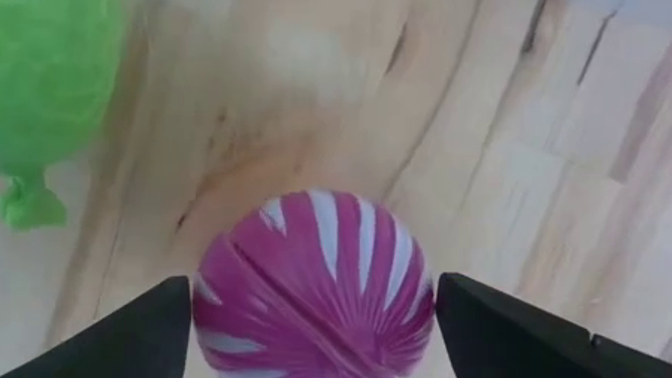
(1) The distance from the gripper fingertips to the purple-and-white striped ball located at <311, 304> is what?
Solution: 1.4 centimeters
